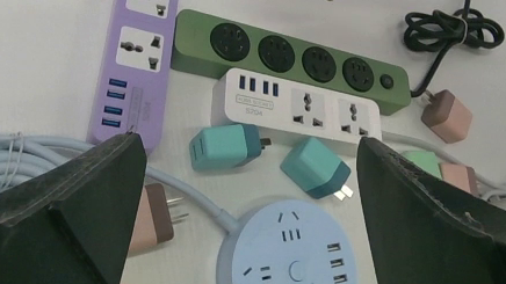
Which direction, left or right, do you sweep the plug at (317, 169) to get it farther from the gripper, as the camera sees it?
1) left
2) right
2
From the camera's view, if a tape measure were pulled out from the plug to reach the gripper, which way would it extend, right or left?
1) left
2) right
1
